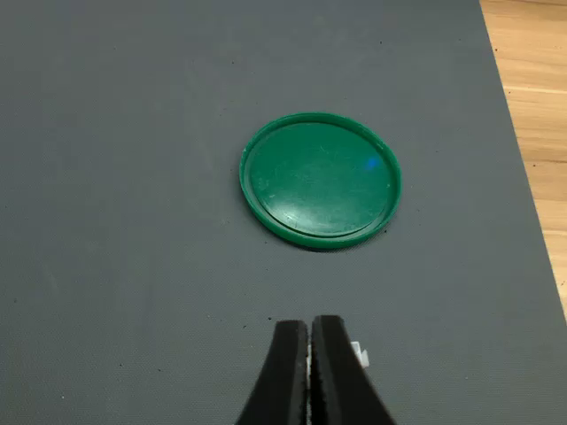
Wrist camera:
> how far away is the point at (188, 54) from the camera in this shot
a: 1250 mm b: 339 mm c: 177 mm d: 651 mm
b
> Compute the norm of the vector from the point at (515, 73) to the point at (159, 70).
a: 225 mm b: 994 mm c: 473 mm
a
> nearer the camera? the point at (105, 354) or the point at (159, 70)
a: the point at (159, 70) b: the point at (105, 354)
b
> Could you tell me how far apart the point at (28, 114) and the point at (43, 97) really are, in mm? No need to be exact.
15 mm.
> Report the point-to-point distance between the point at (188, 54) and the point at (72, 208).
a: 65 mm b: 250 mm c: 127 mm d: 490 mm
c
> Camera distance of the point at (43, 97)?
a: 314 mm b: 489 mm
a
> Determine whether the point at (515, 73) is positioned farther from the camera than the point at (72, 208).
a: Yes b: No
a
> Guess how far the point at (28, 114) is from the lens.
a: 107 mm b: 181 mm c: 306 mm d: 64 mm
c
